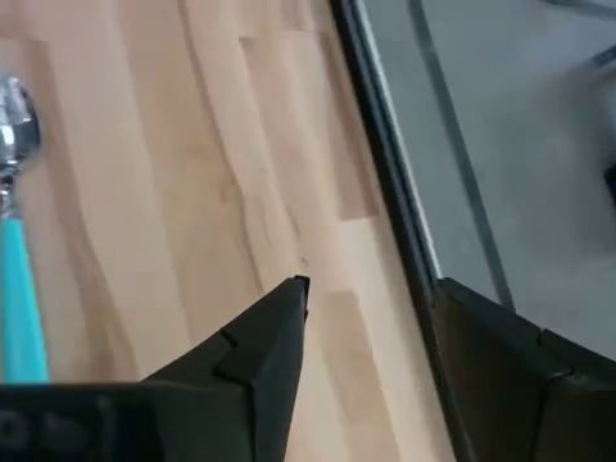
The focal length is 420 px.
Suppose the picture were reflected as in a mirror. Where would the teal handle sit relative to the gripper, left or right? Right.
If this photo were flipped top-to-bottom, on which side would the teal handle appear, right or left? Left.
